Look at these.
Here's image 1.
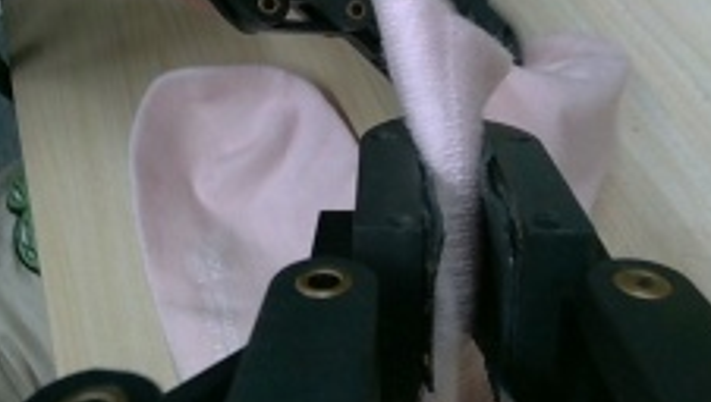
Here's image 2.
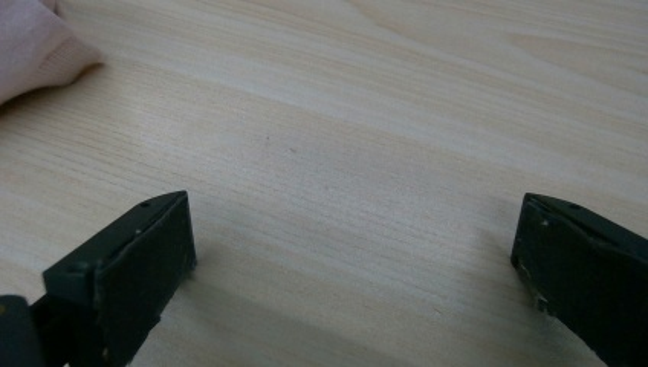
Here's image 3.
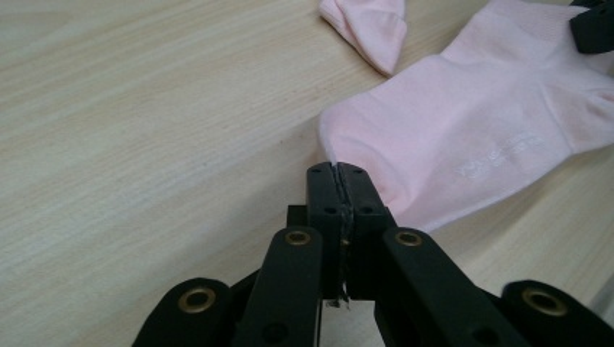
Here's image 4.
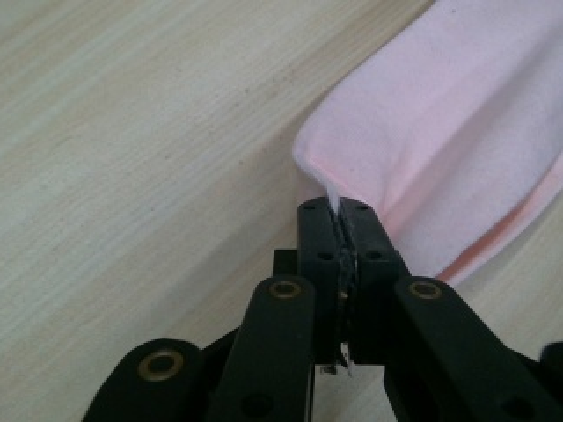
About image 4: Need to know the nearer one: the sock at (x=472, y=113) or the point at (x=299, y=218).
The point at (x=299, y=218)
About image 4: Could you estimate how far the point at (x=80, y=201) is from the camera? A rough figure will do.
13 centimetres
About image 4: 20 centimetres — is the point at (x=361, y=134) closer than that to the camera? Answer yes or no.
Yes
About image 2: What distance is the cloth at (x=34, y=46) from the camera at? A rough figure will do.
11 centimetres
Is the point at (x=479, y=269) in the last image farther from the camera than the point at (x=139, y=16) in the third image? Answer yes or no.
No
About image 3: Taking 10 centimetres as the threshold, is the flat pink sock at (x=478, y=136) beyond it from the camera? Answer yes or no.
Yes
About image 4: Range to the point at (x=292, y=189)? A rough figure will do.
13 centimetres
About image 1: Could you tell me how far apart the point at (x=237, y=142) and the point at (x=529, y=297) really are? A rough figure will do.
17 centimetres
